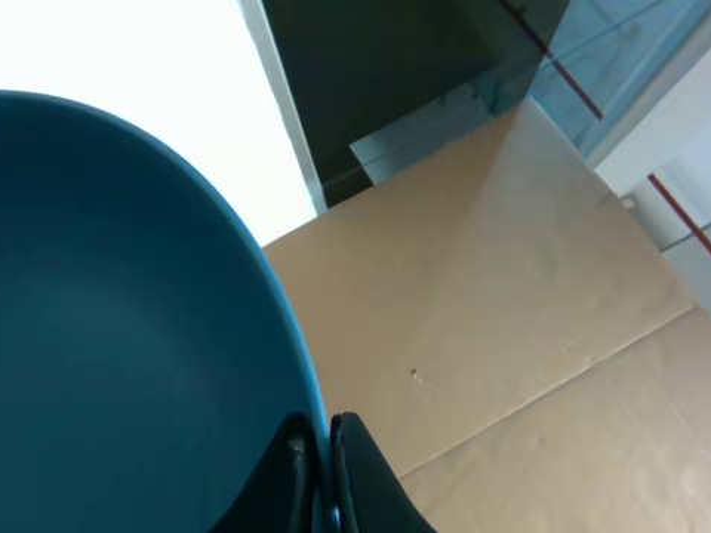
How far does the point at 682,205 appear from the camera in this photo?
2.58 m

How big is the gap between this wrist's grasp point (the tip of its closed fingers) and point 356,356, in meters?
0.63

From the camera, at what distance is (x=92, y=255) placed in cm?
14.3

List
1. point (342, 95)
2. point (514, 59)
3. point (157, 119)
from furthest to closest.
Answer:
point (514, 59) > point (342, 95) > point (157, 119)

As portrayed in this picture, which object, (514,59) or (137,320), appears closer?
(137,320)

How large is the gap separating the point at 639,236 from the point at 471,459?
411 mm

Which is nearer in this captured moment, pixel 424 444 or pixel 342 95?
pixel 342 95

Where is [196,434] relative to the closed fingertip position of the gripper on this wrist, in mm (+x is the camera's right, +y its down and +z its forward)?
(-40, 15, 43)

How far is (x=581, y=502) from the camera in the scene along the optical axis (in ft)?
2.14

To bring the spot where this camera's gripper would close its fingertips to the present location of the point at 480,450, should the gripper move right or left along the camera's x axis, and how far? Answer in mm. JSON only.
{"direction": "right", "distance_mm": 180}

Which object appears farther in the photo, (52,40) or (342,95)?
(342,95)

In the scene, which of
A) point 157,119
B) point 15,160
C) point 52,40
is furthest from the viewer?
point 157,119

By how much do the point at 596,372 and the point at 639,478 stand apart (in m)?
0.14

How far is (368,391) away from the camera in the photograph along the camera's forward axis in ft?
2.30

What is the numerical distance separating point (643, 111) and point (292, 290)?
127.4 cm

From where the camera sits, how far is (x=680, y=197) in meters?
2.59

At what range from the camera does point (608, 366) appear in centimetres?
69.4

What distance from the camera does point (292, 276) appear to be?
753 millimetres

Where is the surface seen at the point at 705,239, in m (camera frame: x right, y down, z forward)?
(1.798, -0.141, 2.574)

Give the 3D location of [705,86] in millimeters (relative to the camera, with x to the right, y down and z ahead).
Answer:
(1040, -536, 1489)

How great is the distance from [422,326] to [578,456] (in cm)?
26.9

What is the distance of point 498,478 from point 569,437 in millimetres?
113

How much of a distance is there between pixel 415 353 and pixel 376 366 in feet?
0.20

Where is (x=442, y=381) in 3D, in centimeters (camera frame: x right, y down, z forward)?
(12.3, 16.5, 70.1)

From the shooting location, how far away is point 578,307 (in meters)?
0.71

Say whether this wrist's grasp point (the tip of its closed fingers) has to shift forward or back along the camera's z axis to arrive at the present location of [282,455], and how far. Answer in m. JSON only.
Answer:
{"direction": "back", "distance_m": 0.022}

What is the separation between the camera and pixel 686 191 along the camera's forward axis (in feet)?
8.45
